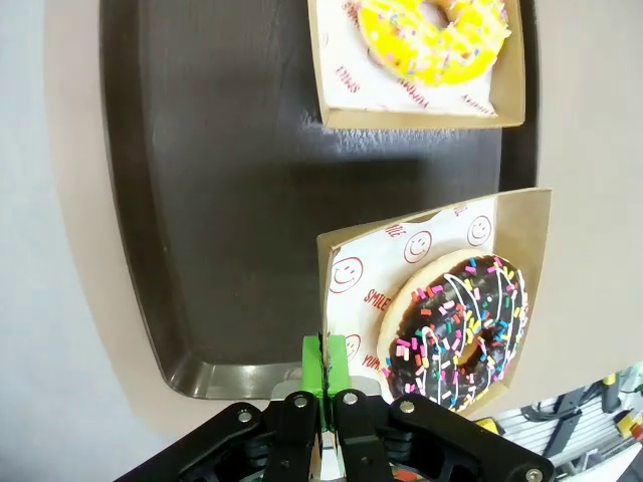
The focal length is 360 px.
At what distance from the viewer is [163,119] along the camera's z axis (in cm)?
21.7

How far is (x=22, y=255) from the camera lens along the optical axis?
243mm

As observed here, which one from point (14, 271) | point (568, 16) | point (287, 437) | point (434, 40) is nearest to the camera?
point (287, 437)

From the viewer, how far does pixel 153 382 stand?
292 mm

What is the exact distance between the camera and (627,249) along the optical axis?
28.3 centimetres

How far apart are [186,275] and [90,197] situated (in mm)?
96

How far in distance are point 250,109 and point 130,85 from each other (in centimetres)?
8.5

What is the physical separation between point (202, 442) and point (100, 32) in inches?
9.13

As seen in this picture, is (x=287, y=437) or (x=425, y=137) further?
(x=425, y=137)

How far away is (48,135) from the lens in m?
0.212

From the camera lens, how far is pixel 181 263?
252mm

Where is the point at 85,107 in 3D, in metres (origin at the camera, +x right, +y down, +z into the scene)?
(-0.168, -0.099, 0.209)

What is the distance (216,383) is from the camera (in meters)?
0.279

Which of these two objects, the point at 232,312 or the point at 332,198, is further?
the point at 232,312

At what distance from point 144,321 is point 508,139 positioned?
29.7 centimetres

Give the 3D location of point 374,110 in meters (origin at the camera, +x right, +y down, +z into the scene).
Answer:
(0.033, -0.083, 0.212)

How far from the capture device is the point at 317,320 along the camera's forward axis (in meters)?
0.275
